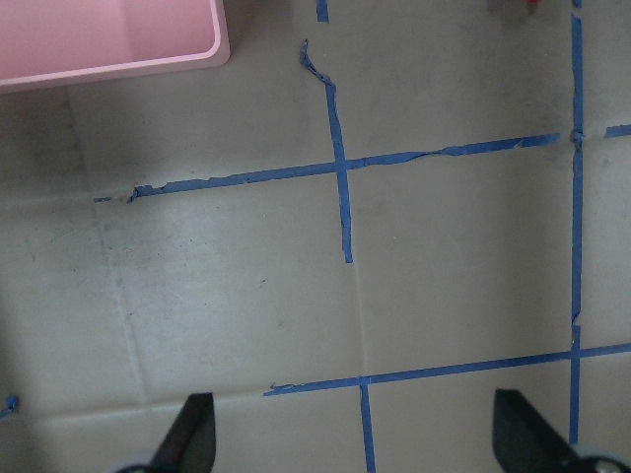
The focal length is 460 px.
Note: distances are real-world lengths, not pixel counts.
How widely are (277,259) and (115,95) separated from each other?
0.224 metres

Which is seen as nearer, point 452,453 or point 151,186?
point 151,186

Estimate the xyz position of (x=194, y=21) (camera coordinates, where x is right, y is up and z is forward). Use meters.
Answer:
(-0.117, 0.196, 0.420)

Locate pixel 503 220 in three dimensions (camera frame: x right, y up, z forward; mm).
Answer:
(188, 14, 471)

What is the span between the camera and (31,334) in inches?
19.33

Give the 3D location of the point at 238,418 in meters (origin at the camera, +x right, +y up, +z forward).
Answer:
(-0.095, -0.210, 0.518)

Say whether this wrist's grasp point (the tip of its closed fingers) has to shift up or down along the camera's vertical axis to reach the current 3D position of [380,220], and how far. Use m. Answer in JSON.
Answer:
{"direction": "up", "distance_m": 0.074}

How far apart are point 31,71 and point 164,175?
0.153 metres

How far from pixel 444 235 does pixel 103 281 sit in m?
0.360

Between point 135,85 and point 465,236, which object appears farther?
point 465,236

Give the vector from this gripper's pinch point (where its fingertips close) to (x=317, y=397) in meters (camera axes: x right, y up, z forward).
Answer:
(-0.015, -0.125, 0.354)

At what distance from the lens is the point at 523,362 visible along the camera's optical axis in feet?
1.669

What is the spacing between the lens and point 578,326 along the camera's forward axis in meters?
0.500

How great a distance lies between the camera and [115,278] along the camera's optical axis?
47.8 centimetres

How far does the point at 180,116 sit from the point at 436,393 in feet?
1.325

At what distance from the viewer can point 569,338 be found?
0.503m

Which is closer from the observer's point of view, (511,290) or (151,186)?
(151,186)

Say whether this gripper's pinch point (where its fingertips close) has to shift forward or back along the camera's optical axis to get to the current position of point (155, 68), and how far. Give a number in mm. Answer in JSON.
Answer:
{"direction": "forward", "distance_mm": 207}

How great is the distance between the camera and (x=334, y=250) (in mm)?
476

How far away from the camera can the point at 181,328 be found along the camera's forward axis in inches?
19.38

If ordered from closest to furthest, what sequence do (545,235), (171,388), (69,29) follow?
(69,29) < (545,235) < (171,388)

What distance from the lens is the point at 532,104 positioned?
446mm

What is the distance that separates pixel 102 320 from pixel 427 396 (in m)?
0.368

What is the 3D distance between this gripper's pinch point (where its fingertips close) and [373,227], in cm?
32.1

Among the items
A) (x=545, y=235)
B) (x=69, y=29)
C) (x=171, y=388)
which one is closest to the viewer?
(x=69, y=29)

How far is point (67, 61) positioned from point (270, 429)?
1.433ft

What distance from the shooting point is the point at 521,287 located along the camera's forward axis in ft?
1.603
